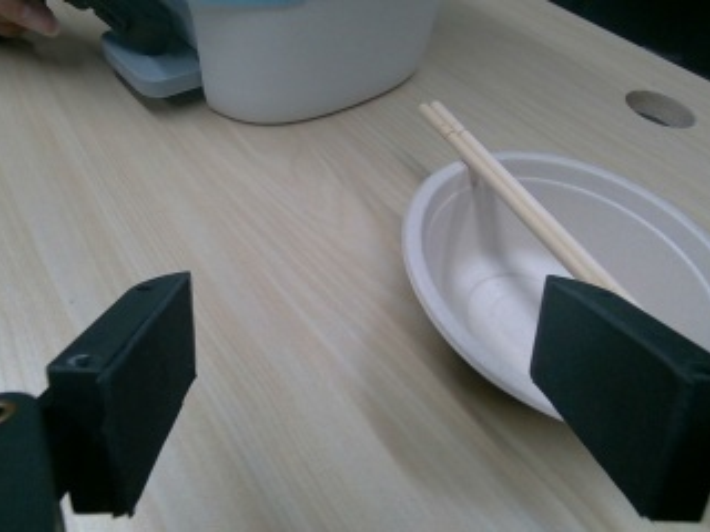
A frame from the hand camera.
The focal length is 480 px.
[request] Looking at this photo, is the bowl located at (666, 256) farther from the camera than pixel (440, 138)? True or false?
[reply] false
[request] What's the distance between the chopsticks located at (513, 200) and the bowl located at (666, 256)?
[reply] About 0.075 metres, straight-line.
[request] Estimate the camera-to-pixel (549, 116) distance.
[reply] Estimated at 0.343 metres.
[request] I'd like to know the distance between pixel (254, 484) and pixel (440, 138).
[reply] Somewhere around 0.229 metres.
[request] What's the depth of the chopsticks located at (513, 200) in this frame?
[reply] That's 0.197 metres.
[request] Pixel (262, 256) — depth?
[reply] Looks like 0.222 metres.
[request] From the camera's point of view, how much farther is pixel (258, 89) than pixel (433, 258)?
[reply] I'd say 0.064 metres.
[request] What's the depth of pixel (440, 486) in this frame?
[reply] 0.167 metres from the camera.
